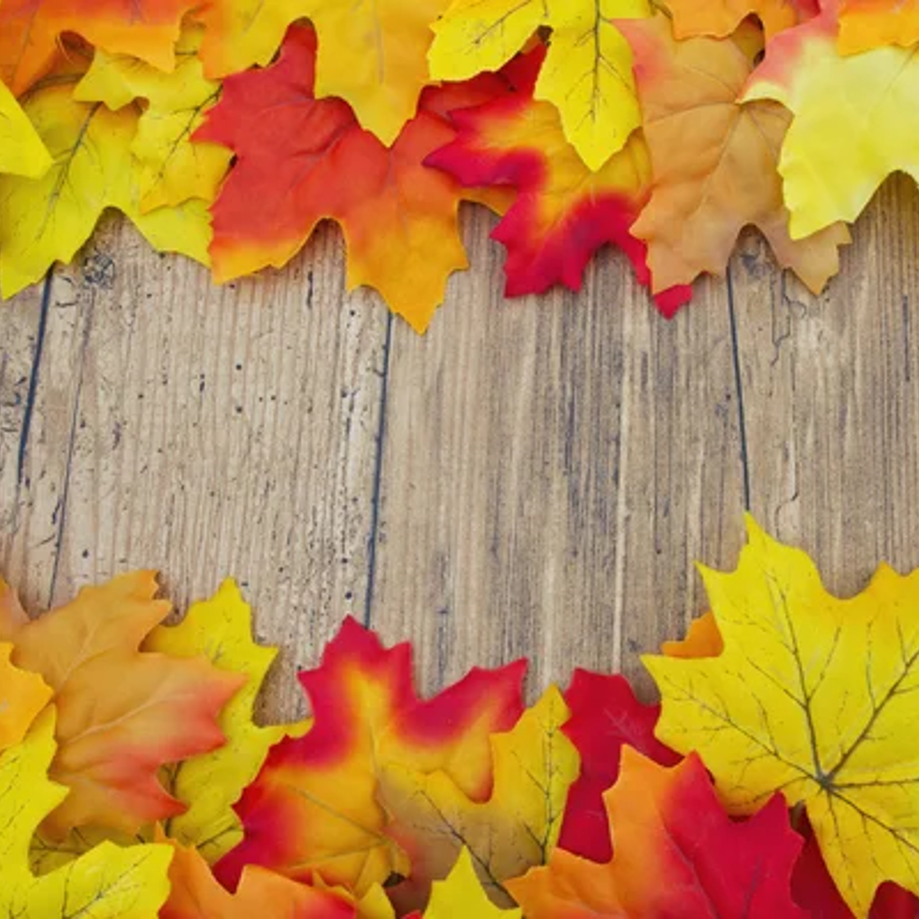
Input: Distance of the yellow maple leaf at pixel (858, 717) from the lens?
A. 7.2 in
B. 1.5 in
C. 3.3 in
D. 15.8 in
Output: D.
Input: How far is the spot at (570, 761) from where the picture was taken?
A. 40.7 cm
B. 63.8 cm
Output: A.
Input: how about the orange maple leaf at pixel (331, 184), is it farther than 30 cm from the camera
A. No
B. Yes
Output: B.
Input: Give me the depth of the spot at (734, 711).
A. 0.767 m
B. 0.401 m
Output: B.
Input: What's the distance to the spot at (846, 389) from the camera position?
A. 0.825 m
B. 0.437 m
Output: B.
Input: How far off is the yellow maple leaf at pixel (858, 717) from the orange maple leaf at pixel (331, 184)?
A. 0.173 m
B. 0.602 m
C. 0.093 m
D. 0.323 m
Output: A.
